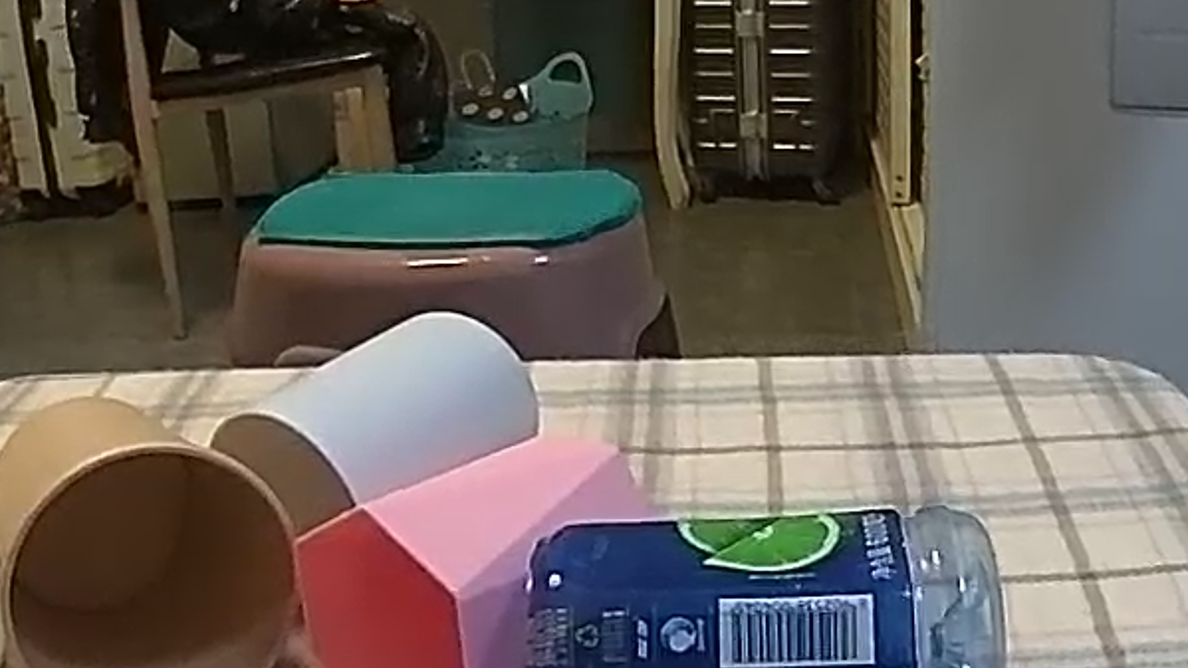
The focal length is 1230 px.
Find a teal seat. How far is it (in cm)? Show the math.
Position in the image: (482, 209)
Edges: (264, 212), (639, 206)
Size in pixels = √((639 − 264)² + (212 − 206)²) = 375 px
Real size ≈ 30.5 cm
Depth = focal length × real size ÷ size in pixels = 1230 × 30.5 ÷ 375 = 100.0 cm
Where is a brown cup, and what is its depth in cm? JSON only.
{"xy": [139, 548], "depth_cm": 36.1}
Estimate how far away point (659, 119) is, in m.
2.462
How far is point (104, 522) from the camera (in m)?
0.354
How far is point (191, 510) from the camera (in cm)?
35.0
